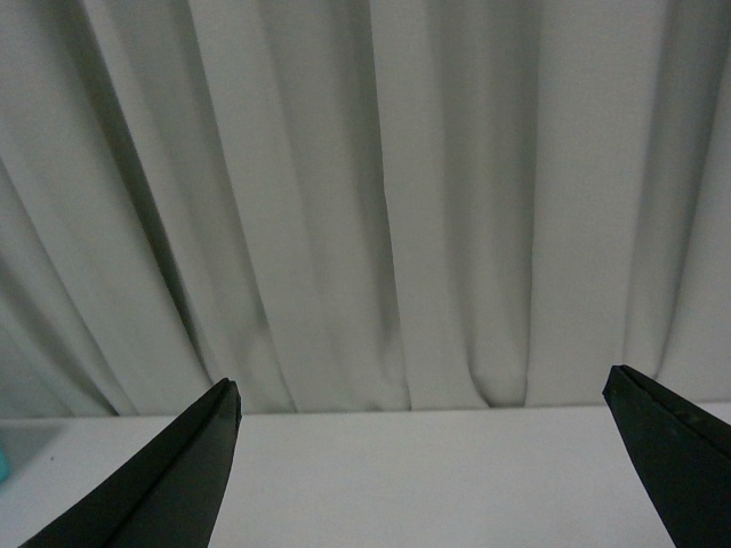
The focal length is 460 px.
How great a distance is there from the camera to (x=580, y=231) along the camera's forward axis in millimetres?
353

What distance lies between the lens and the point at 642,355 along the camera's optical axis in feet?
1.391

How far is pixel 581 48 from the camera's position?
29.3cm

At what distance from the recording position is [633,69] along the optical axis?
0.293m

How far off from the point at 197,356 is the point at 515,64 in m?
0.424

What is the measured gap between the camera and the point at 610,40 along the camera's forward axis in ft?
0.945

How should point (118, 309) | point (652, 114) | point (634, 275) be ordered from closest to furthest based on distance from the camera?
point (652, 114) → point (634, 275) → point (118, 309)

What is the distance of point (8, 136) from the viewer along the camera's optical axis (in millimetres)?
377

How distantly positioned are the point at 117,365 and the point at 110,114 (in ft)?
0.930

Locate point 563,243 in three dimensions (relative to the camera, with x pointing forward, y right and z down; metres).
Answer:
(0.361, 0.157, -0.028)

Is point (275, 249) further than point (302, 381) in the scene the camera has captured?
No

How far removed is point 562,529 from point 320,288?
11.05 inches

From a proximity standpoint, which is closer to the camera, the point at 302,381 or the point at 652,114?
the point at 652,114

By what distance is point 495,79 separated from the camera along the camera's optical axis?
326 millimetres

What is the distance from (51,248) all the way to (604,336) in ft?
1.711

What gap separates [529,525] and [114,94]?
48.9 cm

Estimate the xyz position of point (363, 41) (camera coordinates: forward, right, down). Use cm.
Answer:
(32.8, -0.2, -17.3)

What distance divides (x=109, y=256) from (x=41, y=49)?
176 mm

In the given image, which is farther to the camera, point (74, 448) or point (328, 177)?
point (74, 448)

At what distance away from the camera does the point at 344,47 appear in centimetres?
32.7

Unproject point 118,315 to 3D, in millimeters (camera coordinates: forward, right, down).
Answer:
(471, -258, 38)

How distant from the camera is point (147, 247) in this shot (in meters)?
0.434

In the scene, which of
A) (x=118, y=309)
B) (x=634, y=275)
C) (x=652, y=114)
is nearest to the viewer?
(x=652, y=114)
